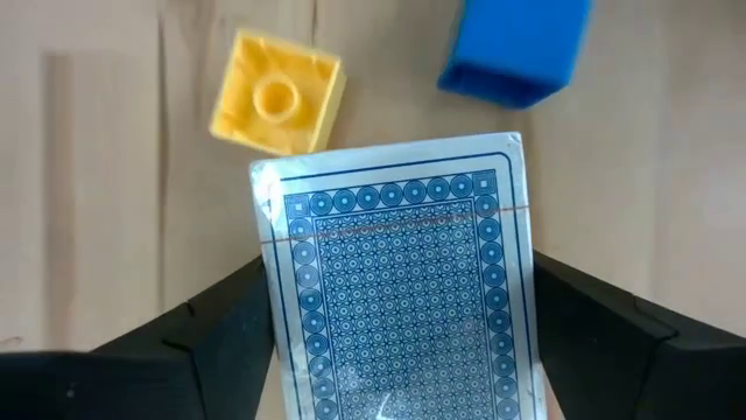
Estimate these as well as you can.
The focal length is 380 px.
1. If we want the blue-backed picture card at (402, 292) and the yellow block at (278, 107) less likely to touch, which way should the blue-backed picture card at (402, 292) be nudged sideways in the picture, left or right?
Right.
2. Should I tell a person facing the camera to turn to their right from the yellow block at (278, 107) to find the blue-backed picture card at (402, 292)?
No.
